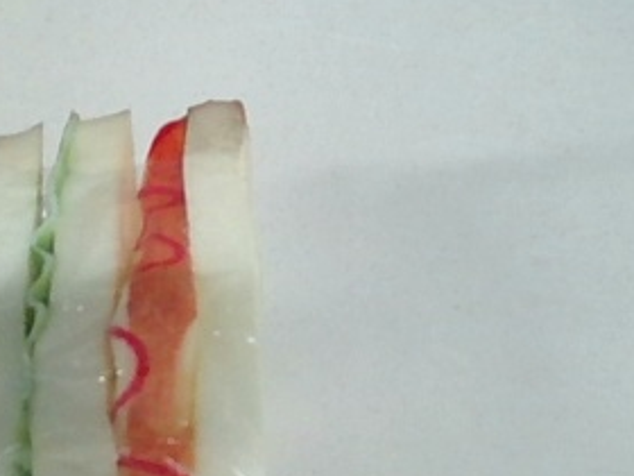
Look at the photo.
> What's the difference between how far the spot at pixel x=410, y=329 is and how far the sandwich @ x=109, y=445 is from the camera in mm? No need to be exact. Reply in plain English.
It's 144 millimeters deeper.
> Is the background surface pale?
Yes, it's whitish.
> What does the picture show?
A sandwich in clear wrapping, with green and orange-red layers between pale bread slices, lies on a plain whitish surface.
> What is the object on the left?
A wrapped sandwich
